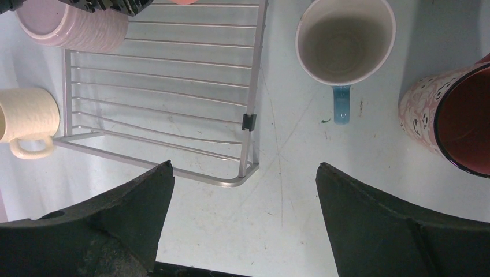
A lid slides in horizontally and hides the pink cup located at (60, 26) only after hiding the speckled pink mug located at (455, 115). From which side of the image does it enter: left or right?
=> right
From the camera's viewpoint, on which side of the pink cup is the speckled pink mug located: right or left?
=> right
